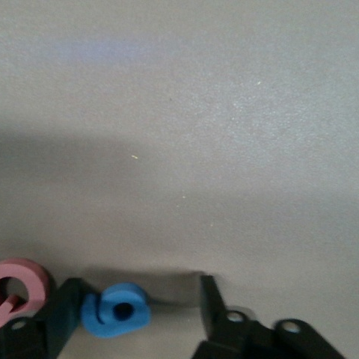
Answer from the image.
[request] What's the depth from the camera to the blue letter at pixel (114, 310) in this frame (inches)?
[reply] I'd say 5.5 in.
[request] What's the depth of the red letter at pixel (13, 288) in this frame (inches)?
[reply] I'd say 5.5 in.
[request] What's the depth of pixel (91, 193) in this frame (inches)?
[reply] I'd say 5.5 in.
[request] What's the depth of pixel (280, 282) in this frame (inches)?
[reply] I'd say 6.5 in.
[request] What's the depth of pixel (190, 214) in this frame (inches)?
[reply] I'd say 5.9 in.
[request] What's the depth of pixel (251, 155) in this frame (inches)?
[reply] I'd say 5.9 in.
